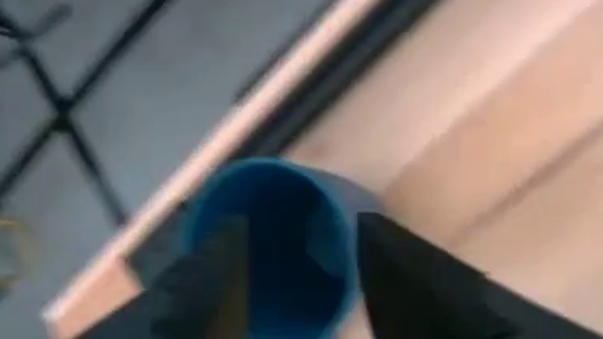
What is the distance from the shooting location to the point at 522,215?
263 mm

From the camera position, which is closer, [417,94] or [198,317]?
[198,317]

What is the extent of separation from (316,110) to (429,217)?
0.277 ft

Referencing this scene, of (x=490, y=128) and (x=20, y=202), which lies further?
(x=20, y=202)

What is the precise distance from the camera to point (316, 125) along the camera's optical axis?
0.308 meters

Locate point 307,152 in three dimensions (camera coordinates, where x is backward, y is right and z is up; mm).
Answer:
(-310, 3, 10)

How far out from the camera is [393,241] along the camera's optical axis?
0.297 ft

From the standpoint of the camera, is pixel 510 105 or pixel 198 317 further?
pixel 510 105

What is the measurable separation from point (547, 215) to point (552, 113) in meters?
0.048

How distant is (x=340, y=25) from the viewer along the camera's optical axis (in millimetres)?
285

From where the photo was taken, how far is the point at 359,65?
28.6cm

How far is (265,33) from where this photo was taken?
141.4 centimetres

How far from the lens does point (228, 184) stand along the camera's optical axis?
8.56 inches

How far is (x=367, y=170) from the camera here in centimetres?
29.5

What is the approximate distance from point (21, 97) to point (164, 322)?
6.874 feet

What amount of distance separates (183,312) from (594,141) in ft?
0.790

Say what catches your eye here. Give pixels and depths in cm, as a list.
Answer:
- small dark blue cup [278,254]: 28.3 cm

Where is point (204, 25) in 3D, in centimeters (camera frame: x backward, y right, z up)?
(-150.0, -28.5, 42.4)
